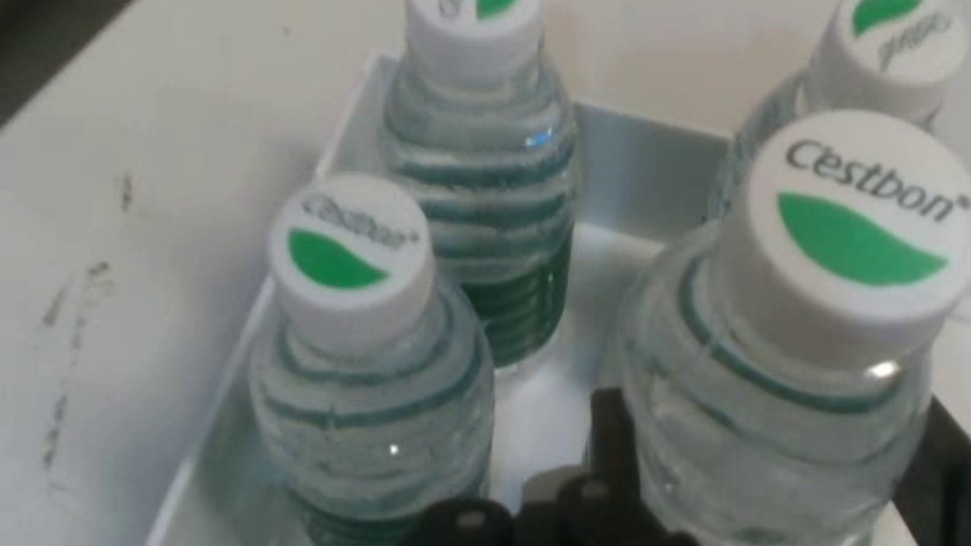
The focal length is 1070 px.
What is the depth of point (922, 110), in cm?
25.9
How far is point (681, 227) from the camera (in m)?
0.42
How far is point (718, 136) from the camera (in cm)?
37.4
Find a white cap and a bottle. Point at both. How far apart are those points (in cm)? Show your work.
White cap: pixel (351, 262), depth ≈ 20.8 cm
Bottle: pixel (372, 373), depth ≈ 22.7 cm
Offset in the image plane ≈ 2.4 cm
Depth offset = 22.7 − 20.8 = 1.9 cm
Total distance = √(offset in the image plane² + depth offset²) = √(2.4² + 1.9²) = 3.1 cm
